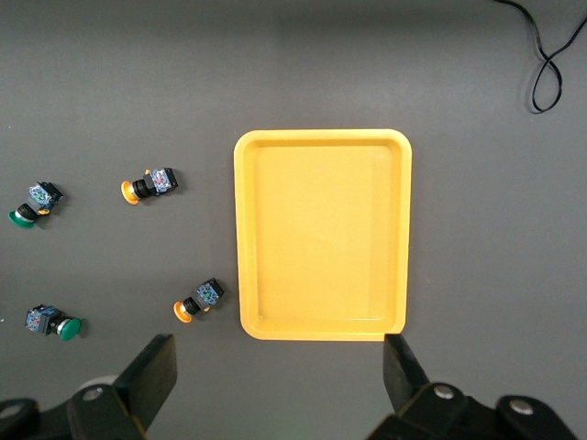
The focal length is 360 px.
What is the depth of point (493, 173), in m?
0.54
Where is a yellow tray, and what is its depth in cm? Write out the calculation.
Location: (321, 134)
Opposite edges: (322, 129), (322, 340)
Size in pixels = 340 - 129 = 211 px
Actual size ≈ 33.0 cm
Depth = focal length · actual size / size in pixels = 360 · 33.0 / 211 = 56.3 cm
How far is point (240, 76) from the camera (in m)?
0.54
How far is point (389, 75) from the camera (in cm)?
53.1
